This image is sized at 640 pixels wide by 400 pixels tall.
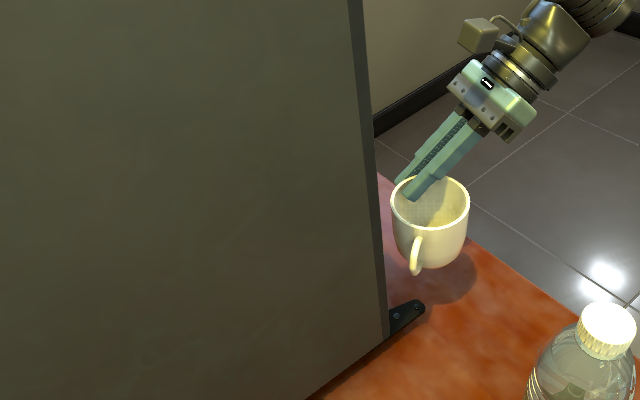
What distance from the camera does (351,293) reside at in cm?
48.1

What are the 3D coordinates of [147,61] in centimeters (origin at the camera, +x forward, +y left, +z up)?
(25.0, 8.3, 6.7)

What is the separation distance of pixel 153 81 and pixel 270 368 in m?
0.30

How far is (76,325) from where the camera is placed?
1.027ft

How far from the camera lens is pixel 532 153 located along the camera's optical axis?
1.86 m

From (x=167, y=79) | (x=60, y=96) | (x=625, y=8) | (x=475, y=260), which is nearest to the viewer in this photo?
(x=60, y=96)

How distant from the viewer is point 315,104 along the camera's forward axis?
0.33 metres

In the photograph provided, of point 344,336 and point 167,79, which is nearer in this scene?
point 167,79

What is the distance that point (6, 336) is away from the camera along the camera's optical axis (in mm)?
288

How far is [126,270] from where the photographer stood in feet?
1.02

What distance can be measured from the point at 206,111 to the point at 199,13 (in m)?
0.05

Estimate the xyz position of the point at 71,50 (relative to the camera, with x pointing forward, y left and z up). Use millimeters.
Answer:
(228, 109, 65)

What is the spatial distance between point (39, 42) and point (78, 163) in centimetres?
6.2

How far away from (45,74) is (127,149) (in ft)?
0.18

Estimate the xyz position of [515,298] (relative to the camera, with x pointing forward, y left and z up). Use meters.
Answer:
(0.620, -0.233, -0.117)

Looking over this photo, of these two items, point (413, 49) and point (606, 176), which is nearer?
point (606, 176)

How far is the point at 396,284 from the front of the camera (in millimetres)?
657

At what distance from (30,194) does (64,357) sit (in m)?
0.12

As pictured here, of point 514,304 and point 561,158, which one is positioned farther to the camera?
point 561,158

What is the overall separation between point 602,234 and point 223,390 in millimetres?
1477

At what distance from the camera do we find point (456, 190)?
1.808 feet

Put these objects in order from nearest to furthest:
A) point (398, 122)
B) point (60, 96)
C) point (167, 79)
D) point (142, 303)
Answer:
point (60, 96) → point (167, 79) → point (142, 303) → point (398, 122)

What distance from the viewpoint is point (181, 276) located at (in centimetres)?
34.2
